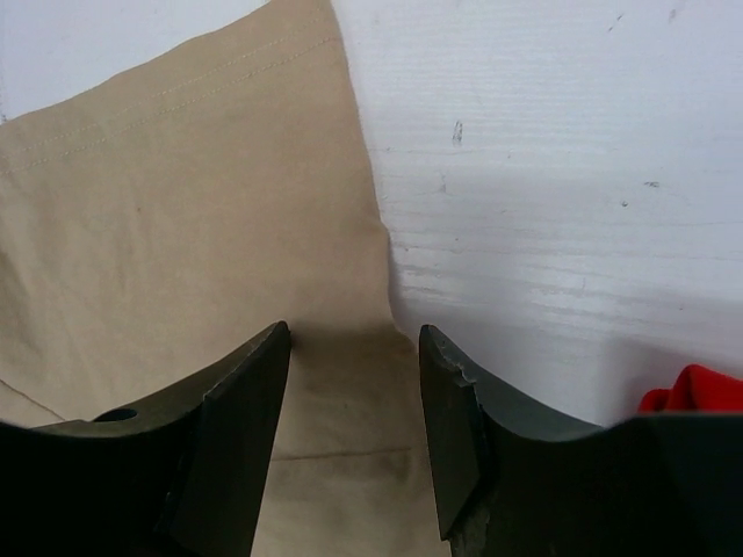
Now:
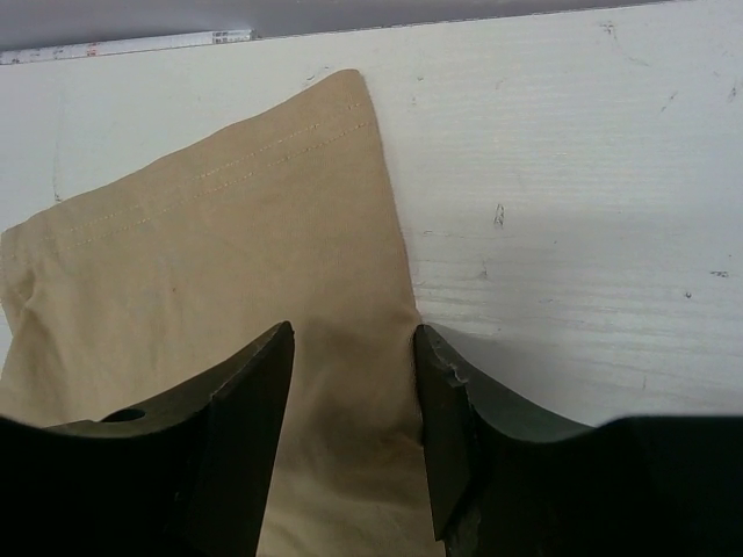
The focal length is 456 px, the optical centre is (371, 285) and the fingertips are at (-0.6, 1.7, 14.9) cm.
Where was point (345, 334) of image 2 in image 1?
[313, 247]
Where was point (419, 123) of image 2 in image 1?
[382, 41]
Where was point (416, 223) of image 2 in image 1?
[379, 139]
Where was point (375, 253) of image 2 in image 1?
[342, 168]
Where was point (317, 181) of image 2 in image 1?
[283, 97]
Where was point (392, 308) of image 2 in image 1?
[359, 220]
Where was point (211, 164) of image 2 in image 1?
[173, 80]
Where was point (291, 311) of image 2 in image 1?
[259, 226]
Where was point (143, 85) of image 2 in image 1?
out of view
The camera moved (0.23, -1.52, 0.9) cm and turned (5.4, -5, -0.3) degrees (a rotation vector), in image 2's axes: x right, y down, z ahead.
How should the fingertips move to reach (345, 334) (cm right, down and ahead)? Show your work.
Match in image 1: (313, 247)
Lens distortion: small
Without the rotation = (313, 247) rotated by (-5.4, 5, 0.3) degrees = (353, 290)
Disparity in y = 290 − 334 = -44 px
Pixels from centre = 290 − 285 = 5 px
Depth = (focal length × move down − pixels from centre × move ahead) / disparity = (456 × (-1.52) − 5 × 0.9) / (-44) = (-693.12 − 4.5) / (-44) = -697.62 / (-44) = 15.9 cm
Right of the camera = (x − centre x) × depth / focal length = (345 − 371) × 15.9 / 456 = -0.9 cm
Down from the camera = (y − centre y) × depth / focal length = (334 − 285) × 15.9 / 456 = 1.7 cm
Offset = (right, down, depth) − fingertips = (-0.9, 1.7, 15.9) − (-0.6, 1.7, 14.9) = (-0.3, 0.0, 1.0) cm
Would closing now pinch that exact spot? maybe
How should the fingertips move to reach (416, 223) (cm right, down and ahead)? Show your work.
Match in image 1: (379, 139)
Lens distortion: small
Without the rotation = (379, 139) rotated by (-5.4, 5, 0.3) degrees = (419, 185)
Disparity in y = 185 − 223 = -38 px
Pixels from centre = 185 − 285 = -100 px
Depth = (focal length × move down − pixels from centre × move ahead) / disparity = (456 × (-1.52) − (-100) × 0.9) / (-38) = (-693.12 − (-90)) / (-38) = -603.12 / (-38) = 15.9 cm
Right of the camera = (x − centre x) × depth / focal length = (416 − 371) × 15.9 / 456 = 1.6 cm
Down from the camera = (y − centre y) × depth / focal length = (223 − 285) × 15.9 / 456 = -2.2 cm
Offset = (right, down, depth) − fingertips = (1.6, -2.2, 15.9) − (-0.6, 1.7, 14.9) = (2.2, -3.9, 1.0) cm
Would closing now pinch that exact spot? no
